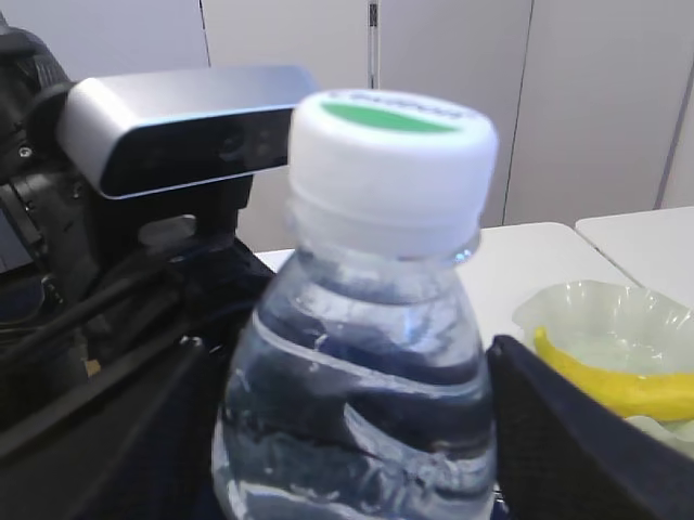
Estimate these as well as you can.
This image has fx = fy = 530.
camera range to the spot at pixel column 412, row 391 (centimeters): 9
camera range to the spot at pixel column 259, row 43 (centimeters): 128
camera range to the spot at pixel column 292, row 52 (centimeters): 130
camera range to the spot at pixel column 521, row 430 (centimeters): 9
camera range to the spot at pixel column 573, row 160 (centimeters): 158
